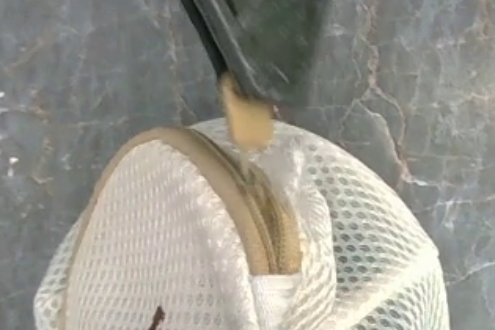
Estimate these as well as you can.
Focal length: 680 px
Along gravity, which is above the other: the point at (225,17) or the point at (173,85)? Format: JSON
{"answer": "point at (225,17)"}

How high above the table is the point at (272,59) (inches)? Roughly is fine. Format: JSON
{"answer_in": 6}

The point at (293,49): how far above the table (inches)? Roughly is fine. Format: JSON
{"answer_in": 6}

